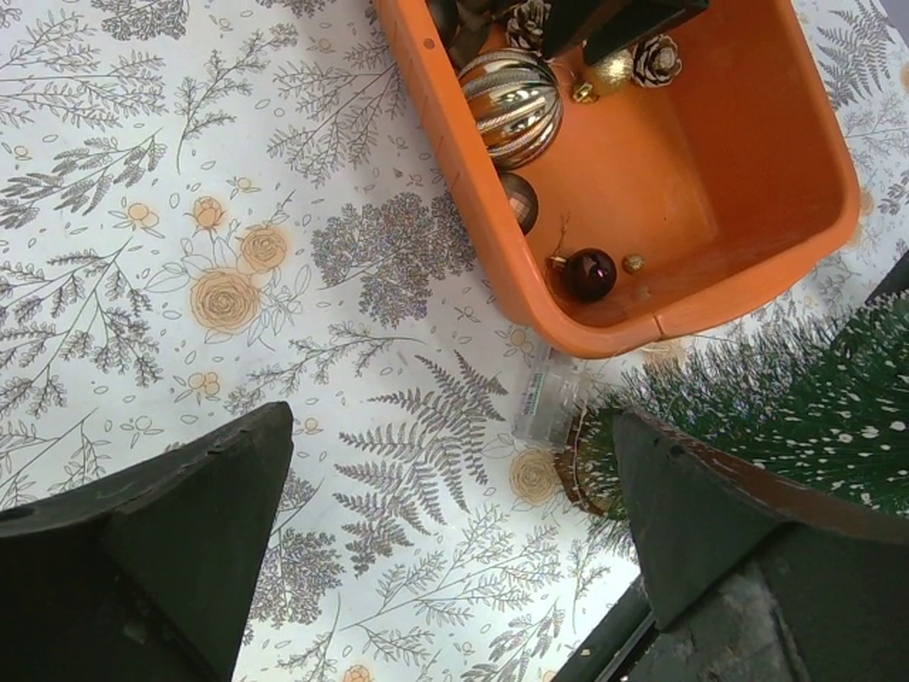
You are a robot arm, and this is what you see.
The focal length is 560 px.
Input: How wide is the dark red ball near x=588, y=273 where the fingers would close on it?
A) 3.6 cm
B) 1.9 cm
Output: A
Input: From the camera's point of view, which is nearer: the orange tray or the dark red ball near x=588, y=273?
A) the dark red ball
B) the orange tray
Output: A
Input: Find the distance between the small pinecone near x=658, y=63 and the camera.
A) 42.8 cm
B) 66.8 cm
Output: A
